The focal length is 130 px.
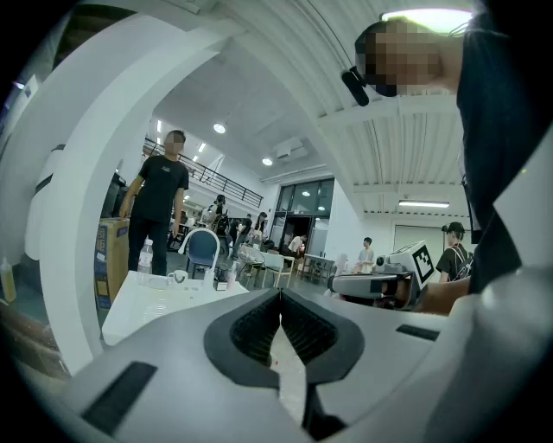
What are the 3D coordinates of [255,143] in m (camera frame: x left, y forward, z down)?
(1.066, 5.503, -3.694)

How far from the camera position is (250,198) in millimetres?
6962

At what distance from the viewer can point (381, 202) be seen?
3.071m

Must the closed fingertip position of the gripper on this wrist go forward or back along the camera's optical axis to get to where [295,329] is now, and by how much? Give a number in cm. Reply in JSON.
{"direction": "back", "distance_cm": 2.9}

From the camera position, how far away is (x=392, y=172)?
1.877 m

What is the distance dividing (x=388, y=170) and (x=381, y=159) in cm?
33.7

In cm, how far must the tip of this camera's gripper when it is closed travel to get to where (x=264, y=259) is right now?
217.6

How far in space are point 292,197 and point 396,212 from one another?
15.207 ft

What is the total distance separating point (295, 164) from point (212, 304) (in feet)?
22.232

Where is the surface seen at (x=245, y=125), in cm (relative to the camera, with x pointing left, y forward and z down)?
(132.1, 453.3, -397.6)

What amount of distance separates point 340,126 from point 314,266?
12.572 ft

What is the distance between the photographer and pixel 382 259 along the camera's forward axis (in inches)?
8.50

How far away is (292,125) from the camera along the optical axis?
4204mm

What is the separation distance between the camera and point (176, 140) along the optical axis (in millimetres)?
949

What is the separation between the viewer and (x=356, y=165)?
2.136 m

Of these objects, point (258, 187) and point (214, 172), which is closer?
point (214, 172)

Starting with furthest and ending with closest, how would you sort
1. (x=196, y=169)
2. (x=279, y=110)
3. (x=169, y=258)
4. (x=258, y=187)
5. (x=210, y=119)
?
(x=258, y=187) > (x=196, y=169) > (x=210, y=119) > (x=279, y=110) > (x=169, y=258)

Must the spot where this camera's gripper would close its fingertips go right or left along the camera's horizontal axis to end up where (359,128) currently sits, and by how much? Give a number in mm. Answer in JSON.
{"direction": "right", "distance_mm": 1115}

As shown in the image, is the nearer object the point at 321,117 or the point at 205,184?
the point at 321,117

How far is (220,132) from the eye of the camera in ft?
15.348

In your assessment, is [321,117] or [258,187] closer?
[321,117]

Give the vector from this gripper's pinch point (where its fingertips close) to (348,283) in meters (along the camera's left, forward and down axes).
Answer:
(-0.098, 0.063, 0.039)

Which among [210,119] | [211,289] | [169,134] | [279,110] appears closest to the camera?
[211,289]

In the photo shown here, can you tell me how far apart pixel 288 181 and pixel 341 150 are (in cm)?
492.5

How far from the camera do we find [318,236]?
5.263 m

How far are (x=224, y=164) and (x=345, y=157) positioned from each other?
590.3cm

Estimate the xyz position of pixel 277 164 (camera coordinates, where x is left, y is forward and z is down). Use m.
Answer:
(0.021, 6.592, -3.054)
